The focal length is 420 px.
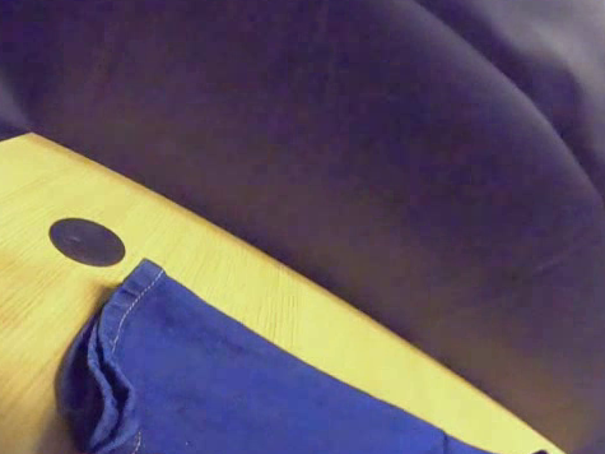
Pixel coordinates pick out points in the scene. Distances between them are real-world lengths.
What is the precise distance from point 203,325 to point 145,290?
3.9 centimetres

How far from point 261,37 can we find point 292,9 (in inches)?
1.19

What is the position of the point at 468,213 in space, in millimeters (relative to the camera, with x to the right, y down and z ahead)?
(132, -16, 301)

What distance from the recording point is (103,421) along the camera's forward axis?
0.418 feet

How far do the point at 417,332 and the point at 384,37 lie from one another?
29.0cm

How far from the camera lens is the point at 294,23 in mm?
229

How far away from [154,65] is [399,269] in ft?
0.846

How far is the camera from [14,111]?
265mm

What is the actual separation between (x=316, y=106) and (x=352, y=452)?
23.8 centimetres

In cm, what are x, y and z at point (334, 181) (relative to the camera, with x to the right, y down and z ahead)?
(2.5, -3.7, 30.1)

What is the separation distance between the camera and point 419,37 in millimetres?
227

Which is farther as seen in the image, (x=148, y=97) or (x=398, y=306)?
(x=398, y=306)

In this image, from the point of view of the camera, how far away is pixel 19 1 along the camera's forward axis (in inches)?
8.07

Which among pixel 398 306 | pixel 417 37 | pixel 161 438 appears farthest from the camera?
pixel 398 306

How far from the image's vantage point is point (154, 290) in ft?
0.680

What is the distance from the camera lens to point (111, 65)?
0.817 feet

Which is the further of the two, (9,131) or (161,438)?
(9,131)

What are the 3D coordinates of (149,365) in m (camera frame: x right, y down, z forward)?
(-0.069, 0.075, 0.172)

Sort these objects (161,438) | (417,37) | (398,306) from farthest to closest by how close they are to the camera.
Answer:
(398,306) > (417,37) > (161,438)

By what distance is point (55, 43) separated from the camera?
0.233m

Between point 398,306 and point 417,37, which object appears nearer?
point 417,37

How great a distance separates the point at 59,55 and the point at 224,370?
0.270m

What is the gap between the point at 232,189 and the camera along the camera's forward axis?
12.38 inches
